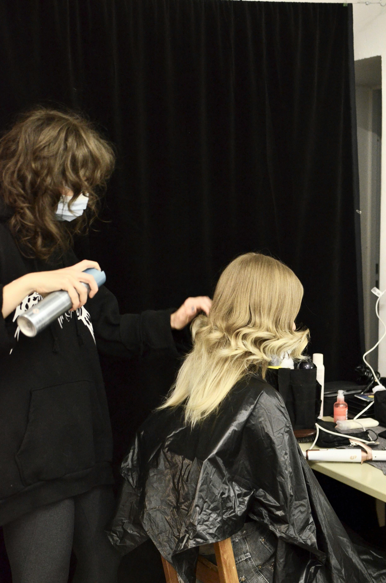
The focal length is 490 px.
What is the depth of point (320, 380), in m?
1.954
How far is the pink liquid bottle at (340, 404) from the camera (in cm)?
184.7
